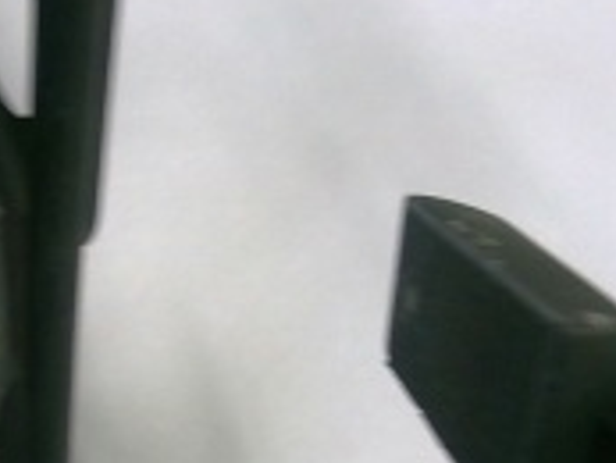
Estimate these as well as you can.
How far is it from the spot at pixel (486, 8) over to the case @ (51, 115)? 27.0 centimeters
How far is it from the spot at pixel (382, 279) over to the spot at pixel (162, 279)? 7.9 centimeters
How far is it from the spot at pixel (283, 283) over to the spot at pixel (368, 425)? 6.0 centimeters
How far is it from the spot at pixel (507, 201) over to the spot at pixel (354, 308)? 6.7 centimeters
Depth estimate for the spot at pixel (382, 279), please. About 27.7 centimeters from the camera.
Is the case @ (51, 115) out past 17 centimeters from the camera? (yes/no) no
